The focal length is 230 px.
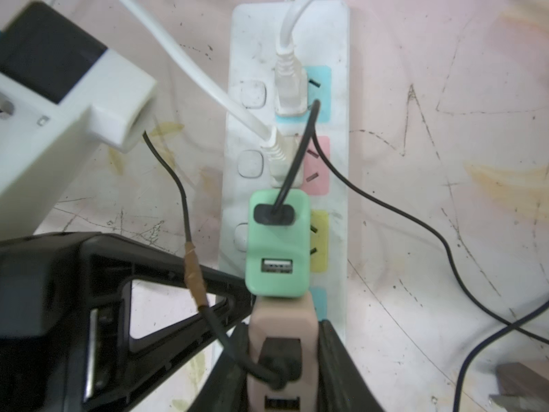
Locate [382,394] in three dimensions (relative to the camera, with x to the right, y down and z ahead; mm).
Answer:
(71, 116, 152)

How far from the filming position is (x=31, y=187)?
8.5cm

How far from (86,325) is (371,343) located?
0.157 metres

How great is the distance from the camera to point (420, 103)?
0.163 metres

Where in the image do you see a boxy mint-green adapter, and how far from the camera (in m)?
[276, 250], 0.087 m

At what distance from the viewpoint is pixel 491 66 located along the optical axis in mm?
160

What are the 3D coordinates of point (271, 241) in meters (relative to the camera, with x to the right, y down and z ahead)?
(-0.001, 0.012, 0.087)

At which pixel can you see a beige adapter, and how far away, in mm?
[281, 317], 78 mm

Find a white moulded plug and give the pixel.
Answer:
[288, 89]

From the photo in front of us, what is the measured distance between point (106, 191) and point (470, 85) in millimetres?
281

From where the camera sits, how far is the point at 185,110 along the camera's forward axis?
0.182 m

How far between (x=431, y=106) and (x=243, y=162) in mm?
139

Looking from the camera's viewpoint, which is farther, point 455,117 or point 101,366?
point 455,117

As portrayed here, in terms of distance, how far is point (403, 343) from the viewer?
153 mm

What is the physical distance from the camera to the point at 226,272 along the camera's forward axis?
0.145m

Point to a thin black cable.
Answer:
(303, 146)

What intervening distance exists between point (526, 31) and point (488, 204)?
12.2 centimetres

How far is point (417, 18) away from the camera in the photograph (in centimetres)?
16.8

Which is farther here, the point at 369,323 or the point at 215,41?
the point at 215,41

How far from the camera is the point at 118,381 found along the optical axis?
0.303ft

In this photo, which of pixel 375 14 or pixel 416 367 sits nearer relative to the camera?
pixel 416 367
